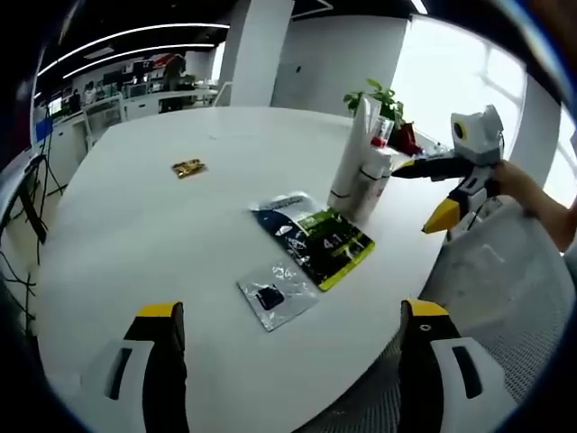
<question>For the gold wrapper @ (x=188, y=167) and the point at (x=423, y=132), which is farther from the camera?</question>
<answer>The point at (x=423, y=132)</answer>
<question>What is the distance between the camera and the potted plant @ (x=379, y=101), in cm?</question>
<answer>21.8 centimeters</answer>
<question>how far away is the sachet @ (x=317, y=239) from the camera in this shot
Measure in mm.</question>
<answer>250 millimeters</answer>
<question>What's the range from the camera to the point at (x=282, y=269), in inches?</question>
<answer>8.1 inches</answer>
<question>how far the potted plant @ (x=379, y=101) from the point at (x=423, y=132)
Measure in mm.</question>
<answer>2374 millimeters</answer>
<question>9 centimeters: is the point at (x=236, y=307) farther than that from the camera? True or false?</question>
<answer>True</answer>
